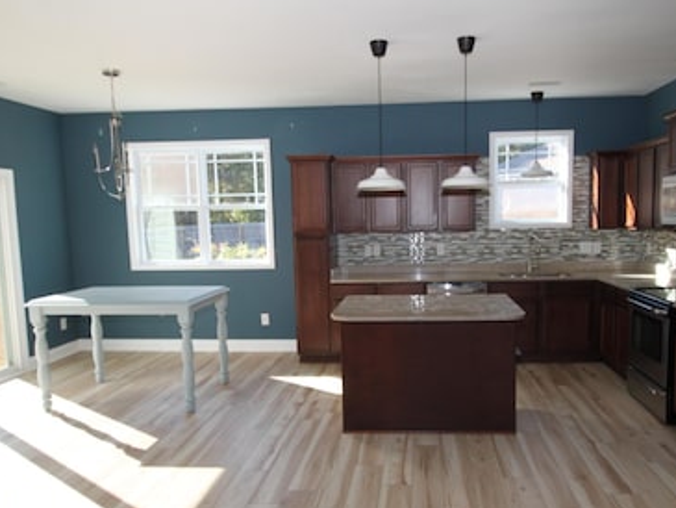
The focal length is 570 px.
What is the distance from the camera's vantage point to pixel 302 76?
487 centimetres

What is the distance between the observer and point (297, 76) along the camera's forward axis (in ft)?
16.0

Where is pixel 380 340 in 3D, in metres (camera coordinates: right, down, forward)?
(0.28, 0.56, 3.66)

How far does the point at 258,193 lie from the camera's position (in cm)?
626

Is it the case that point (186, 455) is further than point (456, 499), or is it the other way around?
point (186, 455)

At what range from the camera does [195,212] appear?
252 inches

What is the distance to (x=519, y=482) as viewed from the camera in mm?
2926

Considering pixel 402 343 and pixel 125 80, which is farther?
pixel 125 80

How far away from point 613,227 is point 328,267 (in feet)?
9.38

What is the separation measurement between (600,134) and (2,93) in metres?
5.69

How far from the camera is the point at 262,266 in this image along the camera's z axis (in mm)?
6247

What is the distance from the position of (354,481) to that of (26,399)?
314 cm

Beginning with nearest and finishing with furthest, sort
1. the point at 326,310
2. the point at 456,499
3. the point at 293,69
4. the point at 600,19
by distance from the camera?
the point at 456,499, the point at 600,19, the point at 293,69, the point at 326,310

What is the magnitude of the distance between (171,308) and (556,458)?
9.36ft

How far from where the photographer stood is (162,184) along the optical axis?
6.45m

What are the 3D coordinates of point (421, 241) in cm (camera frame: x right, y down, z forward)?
(90, -12, 602)

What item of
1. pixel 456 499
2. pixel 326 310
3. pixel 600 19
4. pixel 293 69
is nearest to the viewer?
pixel 456 499

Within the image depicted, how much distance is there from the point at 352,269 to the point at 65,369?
300 centimetres

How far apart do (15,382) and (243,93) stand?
3344 millimetres

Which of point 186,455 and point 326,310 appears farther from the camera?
point 326,310

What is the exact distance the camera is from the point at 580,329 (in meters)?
5.23

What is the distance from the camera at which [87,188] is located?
6452 mm

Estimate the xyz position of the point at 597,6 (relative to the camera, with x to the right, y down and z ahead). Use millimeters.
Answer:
(1481, -1397, 3247)
